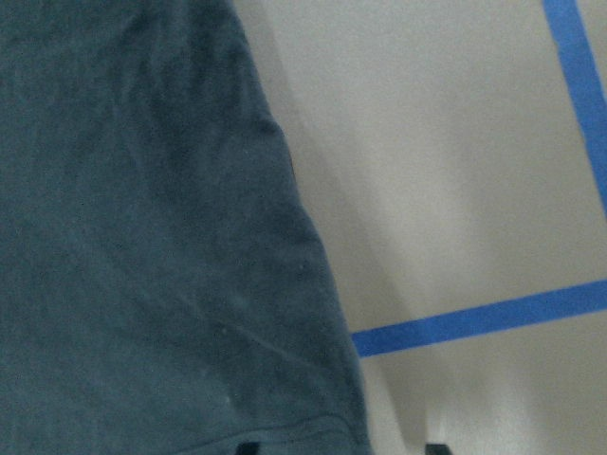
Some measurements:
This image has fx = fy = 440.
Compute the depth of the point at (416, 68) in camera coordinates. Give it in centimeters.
~16.0 centimeters
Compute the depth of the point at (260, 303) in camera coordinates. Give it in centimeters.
~17.0 centimeters
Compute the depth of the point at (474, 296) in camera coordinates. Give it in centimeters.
~15.5 centimeters
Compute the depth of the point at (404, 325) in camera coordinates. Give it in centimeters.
~16.2 centimeters
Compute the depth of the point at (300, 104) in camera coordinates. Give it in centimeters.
~17.1 centimeters
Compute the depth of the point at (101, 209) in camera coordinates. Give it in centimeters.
~19.1 centimeters
